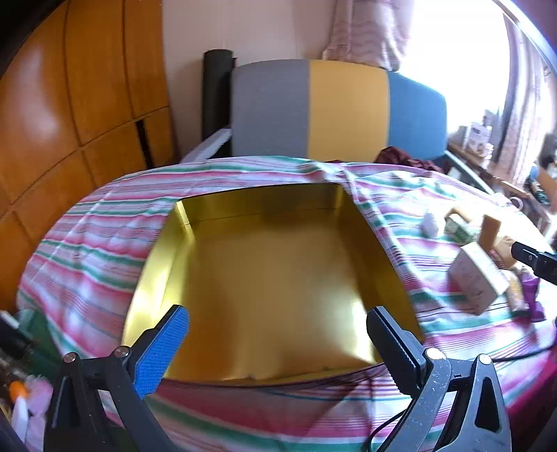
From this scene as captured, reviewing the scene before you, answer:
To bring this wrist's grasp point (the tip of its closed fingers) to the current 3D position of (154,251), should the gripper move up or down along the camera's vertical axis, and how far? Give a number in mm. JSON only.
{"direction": "up", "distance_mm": 25}

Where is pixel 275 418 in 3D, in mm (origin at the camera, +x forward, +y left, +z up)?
(140, 1, -153)

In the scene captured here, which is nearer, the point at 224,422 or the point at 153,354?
the point at 153,354

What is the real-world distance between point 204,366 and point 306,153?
94.6 centimetres

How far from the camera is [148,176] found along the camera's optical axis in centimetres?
52.2

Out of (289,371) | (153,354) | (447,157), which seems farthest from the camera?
(447,157)

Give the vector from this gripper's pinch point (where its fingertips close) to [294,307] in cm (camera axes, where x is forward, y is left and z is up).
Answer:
(10.1, -2.0, -3.7)

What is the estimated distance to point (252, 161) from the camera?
1.646 ft

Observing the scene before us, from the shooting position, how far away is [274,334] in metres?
0.208

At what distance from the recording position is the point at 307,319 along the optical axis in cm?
22.0

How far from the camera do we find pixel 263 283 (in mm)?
255

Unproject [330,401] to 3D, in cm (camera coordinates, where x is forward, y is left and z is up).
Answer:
(14.9, -4.8, -14.2)

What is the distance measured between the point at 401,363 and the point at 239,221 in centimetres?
31.2

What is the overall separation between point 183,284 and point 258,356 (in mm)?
134

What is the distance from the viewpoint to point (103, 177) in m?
0.666

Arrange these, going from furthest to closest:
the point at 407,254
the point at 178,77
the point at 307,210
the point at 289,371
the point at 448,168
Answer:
the point at 448,168, the point at 178,77, the point at 307,210, the point at 407,254, the point at 289,371

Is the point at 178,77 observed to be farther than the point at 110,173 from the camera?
Yes

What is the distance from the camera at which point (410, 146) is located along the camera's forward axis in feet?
2.670

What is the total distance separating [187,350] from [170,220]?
18.5 centimetres

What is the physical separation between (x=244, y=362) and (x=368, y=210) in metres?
0.298

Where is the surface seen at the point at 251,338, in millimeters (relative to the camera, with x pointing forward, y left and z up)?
(205, 26, -98)

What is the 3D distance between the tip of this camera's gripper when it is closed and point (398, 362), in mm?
82

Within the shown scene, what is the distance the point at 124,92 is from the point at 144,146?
13.50 inches

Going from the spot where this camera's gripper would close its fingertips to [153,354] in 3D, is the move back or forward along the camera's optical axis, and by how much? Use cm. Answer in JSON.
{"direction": "back", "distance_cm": 6.3}

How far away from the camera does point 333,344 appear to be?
195mm

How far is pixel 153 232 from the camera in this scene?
0.339 metres

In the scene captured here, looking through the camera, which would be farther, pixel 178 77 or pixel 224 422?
pixel 178 77
